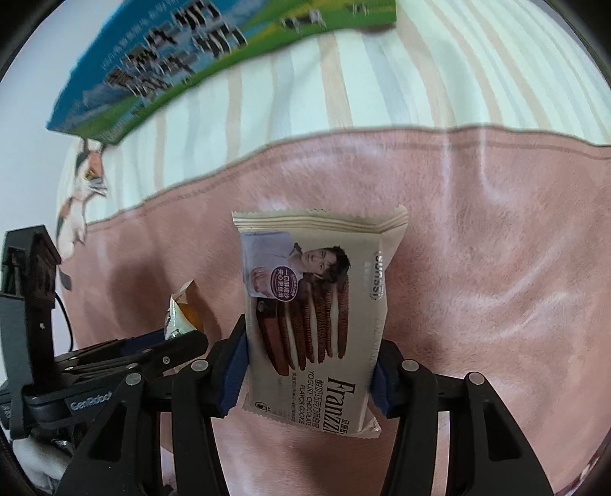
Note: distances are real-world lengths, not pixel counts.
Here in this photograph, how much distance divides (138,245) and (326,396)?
0.267m

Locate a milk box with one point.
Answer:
(198, 57)

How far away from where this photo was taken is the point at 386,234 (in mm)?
75

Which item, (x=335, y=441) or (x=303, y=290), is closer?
(x=303, y=290)

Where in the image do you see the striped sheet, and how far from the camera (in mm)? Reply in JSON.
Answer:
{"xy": [343, 84], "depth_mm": 141}

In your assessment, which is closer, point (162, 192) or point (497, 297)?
point (497, 297)

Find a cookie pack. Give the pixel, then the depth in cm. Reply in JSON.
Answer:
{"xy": [316, 313], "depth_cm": 8.2}

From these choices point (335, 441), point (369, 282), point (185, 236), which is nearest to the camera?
point (369, 282)

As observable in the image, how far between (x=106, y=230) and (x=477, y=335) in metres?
0.442

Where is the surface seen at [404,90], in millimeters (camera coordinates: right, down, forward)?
(74, -122, 128)

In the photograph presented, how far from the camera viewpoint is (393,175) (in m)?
0.142

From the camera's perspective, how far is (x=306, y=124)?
0.153 metres

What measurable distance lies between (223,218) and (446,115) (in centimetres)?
19.3

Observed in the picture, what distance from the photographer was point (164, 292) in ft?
0.742

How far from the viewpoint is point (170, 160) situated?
203 millimetres

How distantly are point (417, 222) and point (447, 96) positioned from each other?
103mm

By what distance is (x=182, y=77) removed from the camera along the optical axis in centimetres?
16.1

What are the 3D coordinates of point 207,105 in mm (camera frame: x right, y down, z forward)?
(-93, -148, 182)

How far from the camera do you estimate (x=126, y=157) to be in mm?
228

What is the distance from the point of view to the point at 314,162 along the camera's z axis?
6.13 inches
